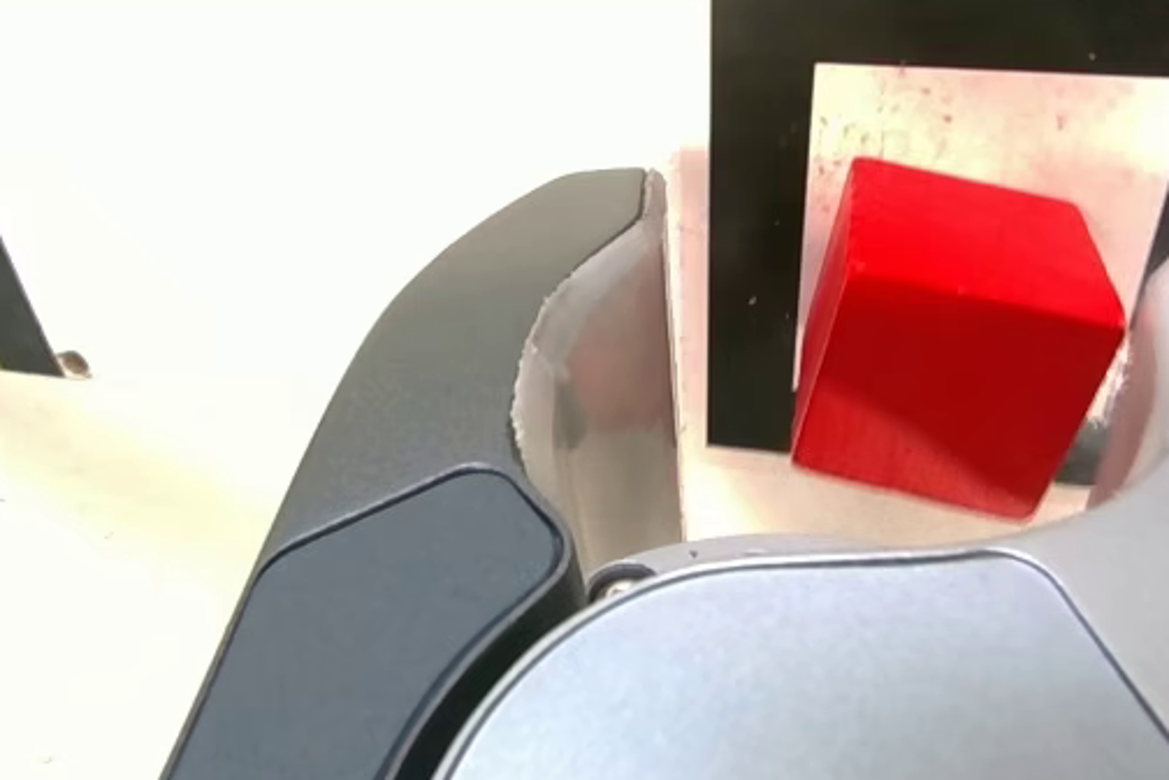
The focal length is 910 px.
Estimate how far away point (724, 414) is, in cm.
19.8
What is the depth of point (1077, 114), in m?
0.152
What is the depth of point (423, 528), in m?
0.070
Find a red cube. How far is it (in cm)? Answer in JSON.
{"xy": [968, 319], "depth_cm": 12.9}
